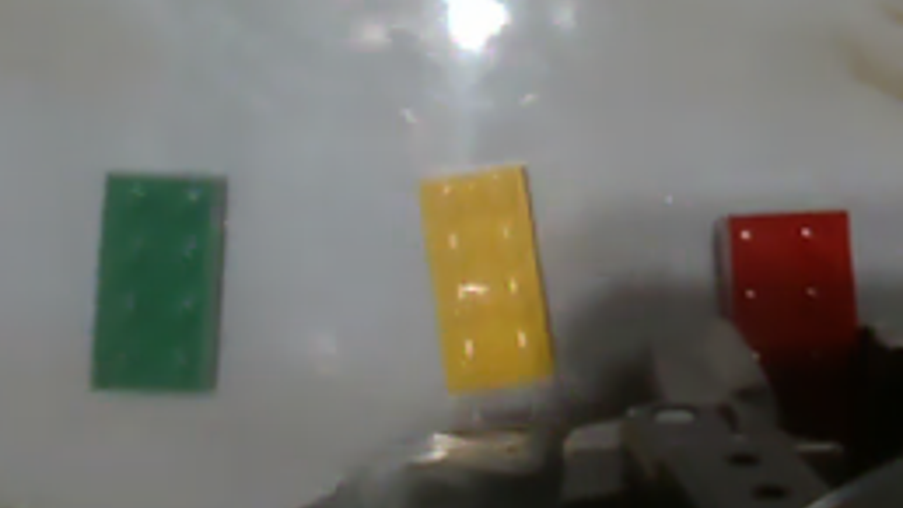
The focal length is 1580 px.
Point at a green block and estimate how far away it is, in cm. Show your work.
Position in the image: (166, 208)
Edge pixels: (152, 390), (165, 177)
Apparent span = sqrt((165 - 152)**2 + (390 - 177)**2) = 213 px
Physical span ~ 3.1 cm
Distance = focal length * physical span / apparent span = 1580 * 3.1 / 213 = 23.0 cm
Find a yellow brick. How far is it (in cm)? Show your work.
Position in the image: (491, 313)
Edge pixels: (469, 171), (502, 386)
Apparent span = sqrt((502 - 469)**2 + (386 - 171)**2) = 218 px
Physical span ~ 3.2 cm
Distance = focal length * physical span / apparent span = 1580 * 3.2 / 218 = 23.2 cm
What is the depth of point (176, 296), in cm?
23.1
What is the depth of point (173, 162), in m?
0.240
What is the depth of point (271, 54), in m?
0.241
